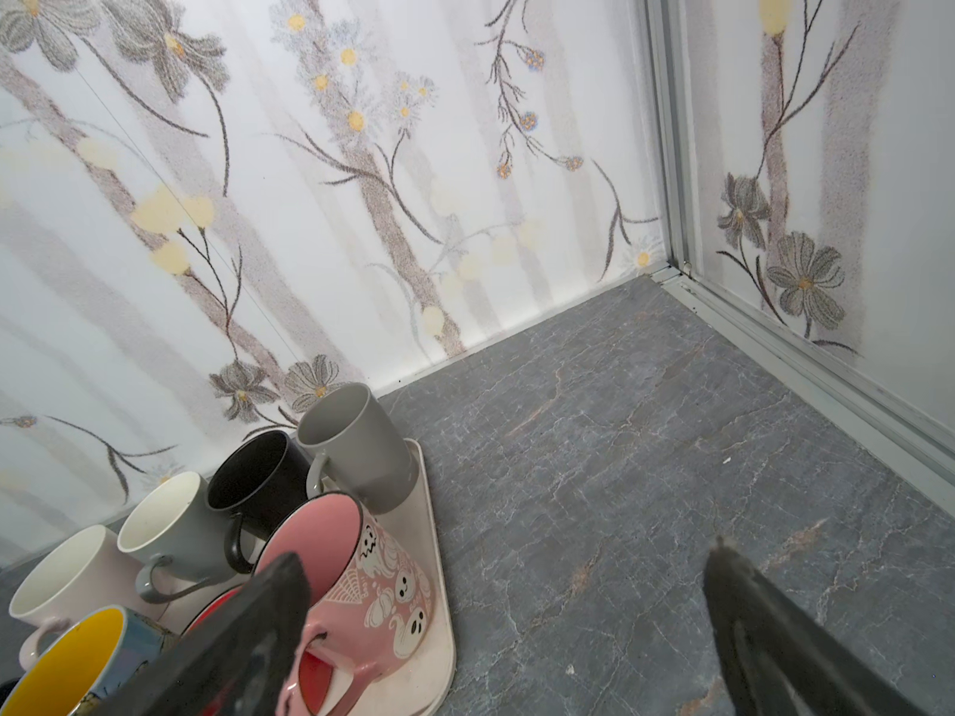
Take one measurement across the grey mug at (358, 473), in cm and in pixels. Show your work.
Actual size ≈ 13.1 cm
Edges: (315, 404), (383, 513)
Size in the image = sqrt((383 - 315)^2 + (513 - 404)^2) = 128 px
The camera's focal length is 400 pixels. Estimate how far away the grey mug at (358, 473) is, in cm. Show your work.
Depth = focal length * actual size / size in the image = 400 * 13.1 / 128 = 40.9 cm
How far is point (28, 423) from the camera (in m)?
0.566
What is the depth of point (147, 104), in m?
0.440
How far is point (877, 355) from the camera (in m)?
0.378
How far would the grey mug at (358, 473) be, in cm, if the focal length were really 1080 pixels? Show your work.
Depth = focal length * actual size / size in the image = 1080 * 13.1 / 128 = 110.5 cm
